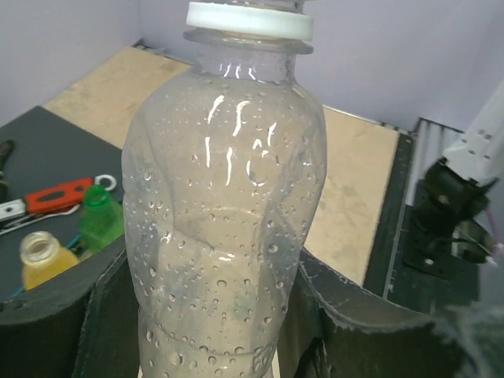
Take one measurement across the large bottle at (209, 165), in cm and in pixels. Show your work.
Actual span ~ 5.2 cm
Endpoints: (122, 165), (325, 165)
Apparent span = 325 - 122 = 203 px
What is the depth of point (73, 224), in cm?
55.4
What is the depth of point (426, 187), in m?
0.578
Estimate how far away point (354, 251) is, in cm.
60.4
